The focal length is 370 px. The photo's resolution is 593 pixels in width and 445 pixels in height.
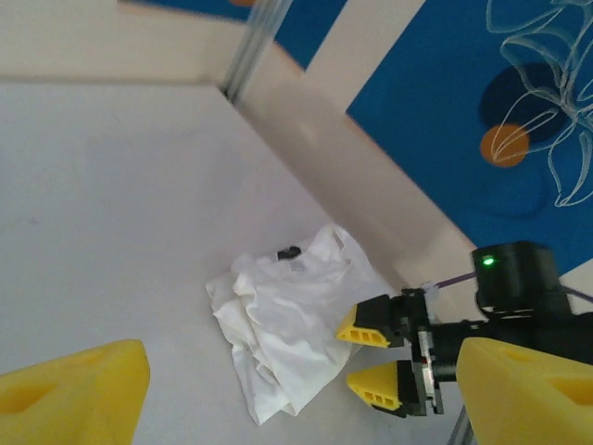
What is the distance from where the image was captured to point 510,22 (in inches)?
18.46

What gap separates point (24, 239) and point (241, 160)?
334mm

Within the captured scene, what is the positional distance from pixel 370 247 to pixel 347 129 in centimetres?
22.1

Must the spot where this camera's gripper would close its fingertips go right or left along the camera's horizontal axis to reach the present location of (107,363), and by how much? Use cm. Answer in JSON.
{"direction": "left", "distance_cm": 4.2}

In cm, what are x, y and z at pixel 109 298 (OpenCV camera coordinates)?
(-18.6, 7.6, 36.0)

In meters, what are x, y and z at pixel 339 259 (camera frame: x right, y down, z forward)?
(0.059, 0.052, 0.508)

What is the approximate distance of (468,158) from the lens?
21.37 inches

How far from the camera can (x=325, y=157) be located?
2.260 feet

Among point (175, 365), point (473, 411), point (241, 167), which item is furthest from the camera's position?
point (241, 167)

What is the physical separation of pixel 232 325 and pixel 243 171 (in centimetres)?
28.3

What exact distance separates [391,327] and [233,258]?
221 mm

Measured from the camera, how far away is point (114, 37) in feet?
1.70

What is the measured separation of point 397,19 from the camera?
1.807ft

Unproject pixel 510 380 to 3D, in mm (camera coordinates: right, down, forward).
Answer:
(43, 32, 72)

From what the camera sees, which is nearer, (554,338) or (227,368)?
(554,338)

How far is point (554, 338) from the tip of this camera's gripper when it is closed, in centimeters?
29.0

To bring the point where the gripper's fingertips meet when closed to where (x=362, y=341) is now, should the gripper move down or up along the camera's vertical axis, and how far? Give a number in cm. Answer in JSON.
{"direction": "down", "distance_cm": 8.5}

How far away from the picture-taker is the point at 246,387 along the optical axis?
370 millimetres

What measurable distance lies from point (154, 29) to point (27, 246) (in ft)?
1.24

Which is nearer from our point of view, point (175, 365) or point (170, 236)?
point (175, 365)

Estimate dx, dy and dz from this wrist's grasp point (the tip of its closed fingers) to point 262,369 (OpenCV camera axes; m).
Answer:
(-0.037, 0.117, 0.282)

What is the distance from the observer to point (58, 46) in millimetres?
478

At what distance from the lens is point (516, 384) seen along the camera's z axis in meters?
0.07

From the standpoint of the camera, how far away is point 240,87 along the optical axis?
2.467 feet

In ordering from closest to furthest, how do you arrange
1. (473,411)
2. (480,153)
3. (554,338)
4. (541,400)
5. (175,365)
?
(541,400) < (473,411) < (554,338) < (175,365) < (480,153)

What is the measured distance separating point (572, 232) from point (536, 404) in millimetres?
538

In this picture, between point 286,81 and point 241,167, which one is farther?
point 286,81
